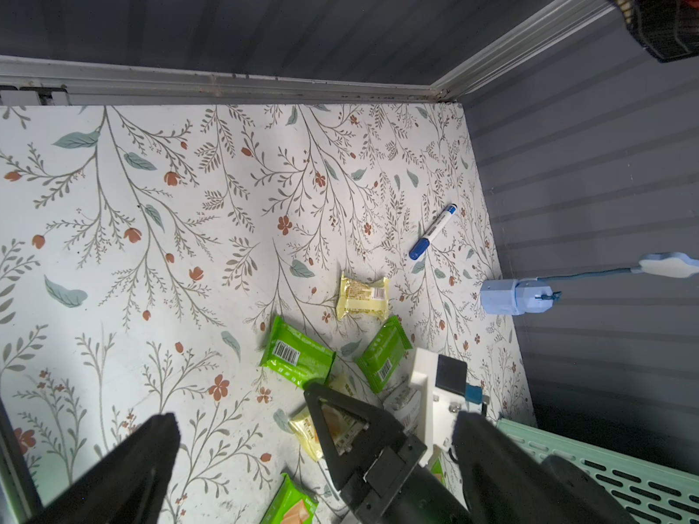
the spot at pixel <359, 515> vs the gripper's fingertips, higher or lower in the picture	lower
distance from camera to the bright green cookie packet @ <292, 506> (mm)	282
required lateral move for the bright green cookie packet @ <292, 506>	left
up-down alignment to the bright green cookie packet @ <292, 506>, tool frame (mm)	236 down
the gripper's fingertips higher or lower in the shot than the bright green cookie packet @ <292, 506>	higher
